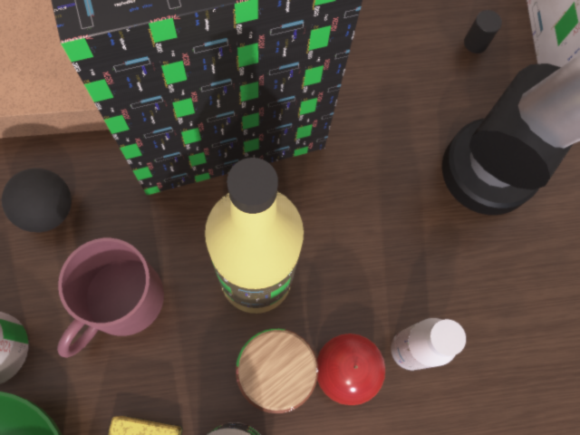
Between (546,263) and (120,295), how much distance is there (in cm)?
46.3

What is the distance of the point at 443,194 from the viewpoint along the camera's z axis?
2.232 feet

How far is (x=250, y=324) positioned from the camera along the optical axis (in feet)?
2.062

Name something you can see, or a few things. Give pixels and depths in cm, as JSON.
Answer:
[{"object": "ball", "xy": [36, 199], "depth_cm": 59.1}]

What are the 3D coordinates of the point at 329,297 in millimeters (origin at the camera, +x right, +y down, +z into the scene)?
(42, 86, 641)

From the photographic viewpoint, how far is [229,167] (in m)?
0.657

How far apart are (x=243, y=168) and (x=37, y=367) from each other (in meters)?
0.383

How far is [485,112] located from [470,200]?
126 mm

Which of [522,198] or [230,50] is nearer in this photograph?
[230,50]

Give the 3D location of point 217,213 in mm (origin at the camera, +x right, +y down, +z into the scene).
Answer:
(-54, -3, 446)

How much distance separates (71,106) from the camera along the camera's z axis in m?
0.634

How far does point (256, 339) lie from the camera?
517 millimetres

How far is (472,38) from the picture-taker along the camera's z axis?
71.5 centimetres

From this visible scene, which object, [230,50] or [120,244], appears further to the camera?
[120,244]

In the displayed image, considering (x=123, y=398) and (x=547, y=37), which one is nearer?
(x=123, y=398)

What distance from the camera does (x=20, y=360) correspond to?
0.592 m

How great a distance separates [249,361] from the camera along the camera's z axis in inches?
20.16

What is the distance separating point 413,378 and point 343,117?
302mm
